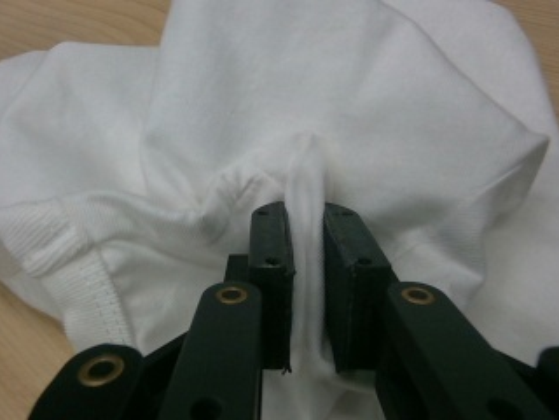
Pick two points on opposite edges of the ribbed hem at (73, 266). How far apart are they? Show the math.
Physical span ≈ 1.7 cm
Edges: (44, 288), (96, 249)
Span in pixels = √((96 - 44)² + (288 - 249)²) = 65 px
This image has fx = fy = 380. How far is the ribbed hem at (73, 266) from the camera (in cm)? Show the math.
Depth = focal length · physical span / span in pixels = 380 · 1.7 / 65 = 9.9 cm
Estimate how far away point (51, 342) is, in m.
0.12
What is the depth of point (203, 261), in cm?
10.1
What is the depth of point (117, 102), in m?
0.13
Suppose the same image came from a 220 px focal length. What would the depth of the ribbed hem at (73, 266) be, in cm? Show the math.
Depth = focal length · physical span / span in pixels = 220 · 1.7 / 65 = 5.8 cm
